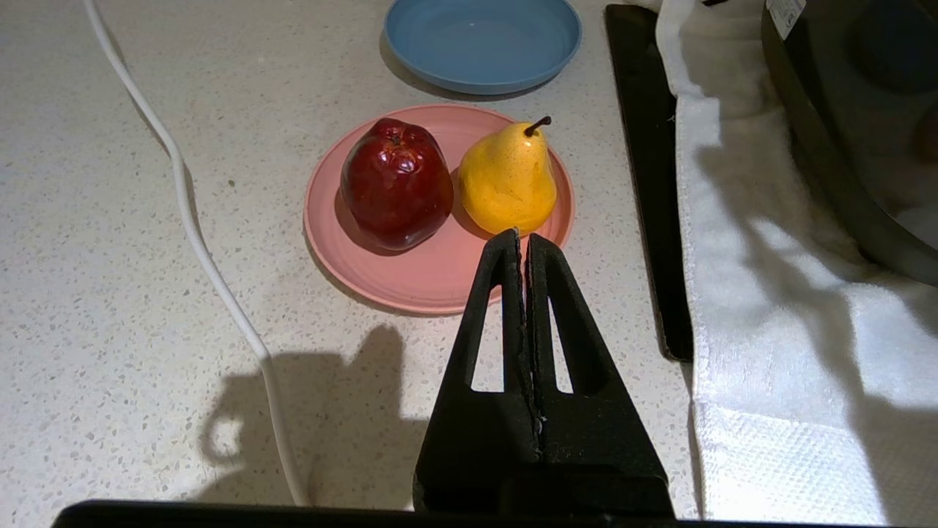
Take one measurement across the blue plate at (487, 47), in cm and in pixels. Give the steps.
Physical size ≈ 19.1 cm
Edge pixels: (390, 47), (577, 47)
Size in pixels = 577 - 390 = 187 px
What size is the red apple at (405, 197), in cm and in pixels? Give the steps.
Physical size ≈ 7.8 cm
Edge pixels: (367, 132), (428, 237)
Size in pixels = √((428 - 367)² + (237 - 132)²) = 121 px
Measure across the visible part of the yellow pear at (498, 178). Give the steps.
Physical size ≈ 6.5 cm
Edge pixels: (459, 182), (551, 174)
Size in pixels = √((551 - 459)² + (182 - 174)²) = 92 px
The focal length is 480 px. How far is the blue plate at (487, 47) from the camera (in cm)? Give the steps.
Depth = focal length × physical size / size in pixels = 480 × 19.1 / 187 = 49.0 cm
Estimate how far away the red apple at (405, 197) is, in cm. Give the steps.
Depth = focal length × physical size / size in pixels = 480 × 7.8 / 121 = 30.9 cm
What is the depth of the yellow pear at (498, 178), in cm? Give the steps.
Depth = focal length × physical size / size in pixels = 480 × 6.5 / 92 = 33.9 cm
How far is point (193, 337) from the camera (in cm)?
31.8
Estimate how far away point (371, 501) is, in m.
0.27
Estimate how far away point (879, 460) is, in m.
0.28
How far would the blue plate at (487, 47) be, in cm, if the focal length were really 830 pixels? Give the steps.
Depth = focal length × physical size / size in pixels = 830 × 19.1 / 187 = 84.8 cm
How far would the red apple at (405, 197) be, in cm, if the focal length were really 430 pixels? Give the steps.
Depth = focal length × physical size / size in pixels = 430 × 7.8 / 121 = 27.7 cm
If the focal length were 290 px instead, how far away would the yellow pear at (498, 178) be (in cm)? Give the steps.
Depth = focal length × physical size / size in pixels = 290 × 6.5 / 92 = 20.5 cm
